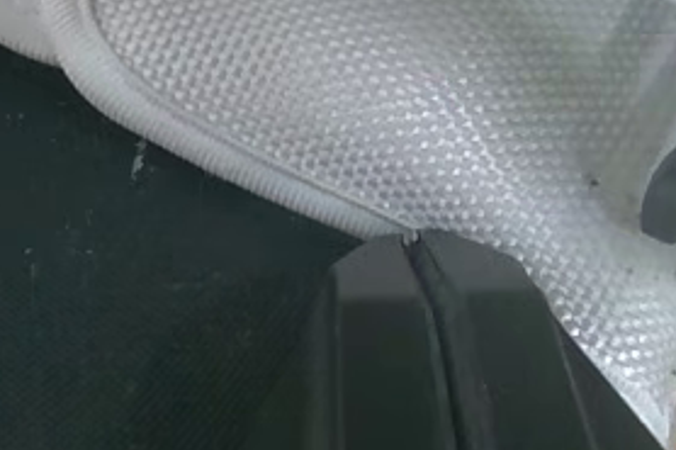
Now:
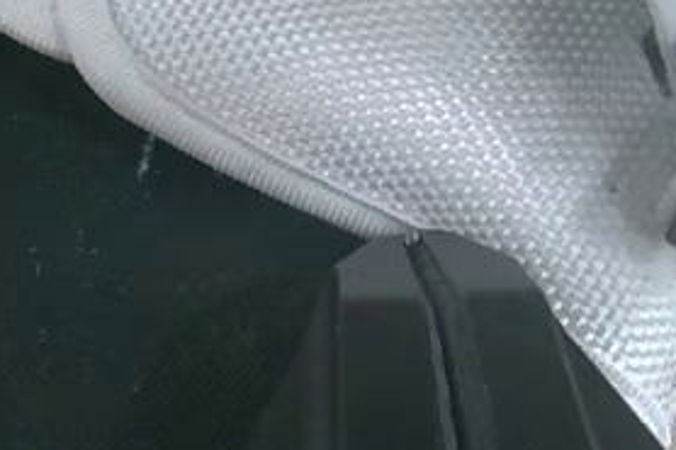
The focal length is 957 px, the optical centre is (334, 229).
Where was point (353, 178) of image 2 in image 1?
[339, 177]
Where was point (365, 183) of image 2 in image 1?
[351, 182]
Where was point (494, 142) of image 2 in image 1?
[474, 138]
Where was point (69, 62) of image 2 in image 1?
[57, 67]
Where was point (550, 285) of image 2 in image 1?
[537, 282]
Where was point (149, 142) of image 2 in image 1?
[141, 145]
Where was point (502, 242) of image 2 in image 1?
[485, 237]
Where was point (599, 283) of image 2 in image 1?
[581, 277]
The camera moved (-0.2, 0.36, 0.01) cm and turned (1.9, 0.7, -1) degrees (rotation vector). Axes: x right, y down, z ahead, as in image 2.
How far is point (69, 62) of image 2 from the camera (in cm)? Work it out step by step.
Same point in image 1: (57, 67)
Lens distortion: small
Without the rotation = (57, 67) rotated by (-1.9, -0.7, 1) degrees = (48, 94)
Shift in y = 94 - 62 = 32 px
Pixels from centre = 94 - 229 = -135 px
Depth = (focal length * move down - pixels from centre * move ahead) / shift = (957 * 0.36 - (-135) * 0.01) / 32 = (344.52 - (-1.35)) / 32 = 345.87 / 32 = 10.8 cm
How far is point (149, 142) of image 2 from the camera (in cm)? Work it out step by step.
Same point in image 1: (141, 145)
Lens distortion: small
Without the rotation = (141, 145) rotated by (-1.9, -0.7, 1) degrees = (131, 173)
Shift in y = 173 - 142 = 31 px
Pixels from centre = 173 - 229 = -56 px
Depth = (focal length * move down - pixels from centre * move ahead) / shift = (957 * 0.36 - (-56) * 0.01) / 31 = (344.52 - (-0.56)) / 31 = 345.08 / 31 = 11.1 cm
